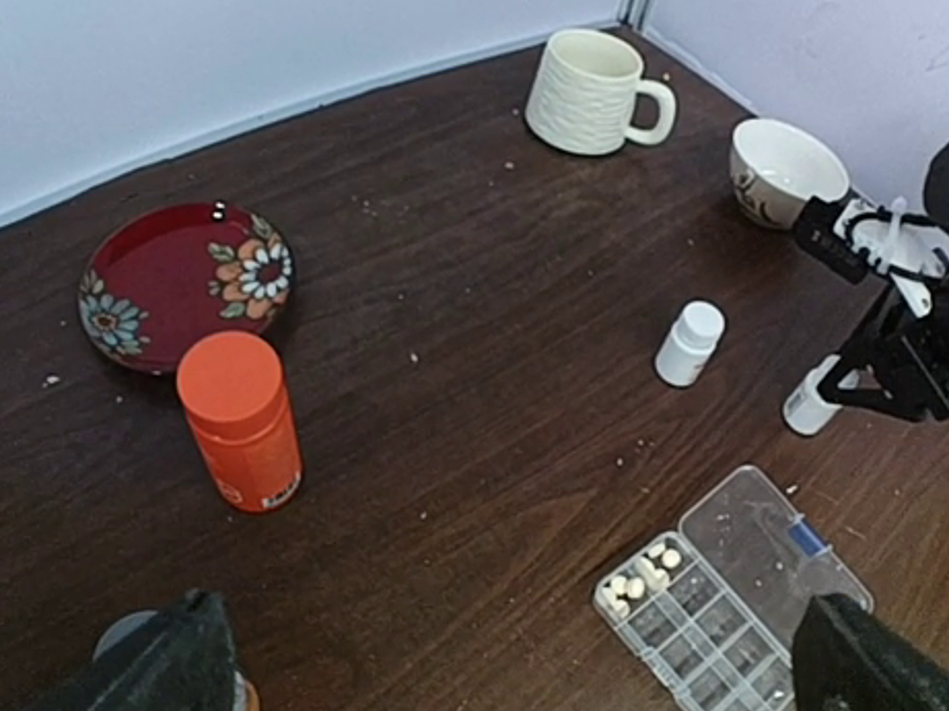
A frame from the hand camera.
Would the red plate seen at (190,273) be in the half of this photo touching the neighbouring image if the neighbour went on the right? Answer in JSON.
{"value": "no"}

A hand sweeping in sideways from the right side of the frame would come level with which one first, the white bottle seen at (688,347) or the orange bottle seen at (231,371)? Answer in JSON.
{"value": "the white bottle"}

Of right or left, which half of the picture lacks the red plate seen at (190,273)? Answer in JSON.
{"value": "right"}

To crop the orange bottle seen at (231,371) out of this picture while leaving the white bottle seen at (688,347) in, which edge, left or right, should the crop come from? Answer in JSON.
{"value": "left"}

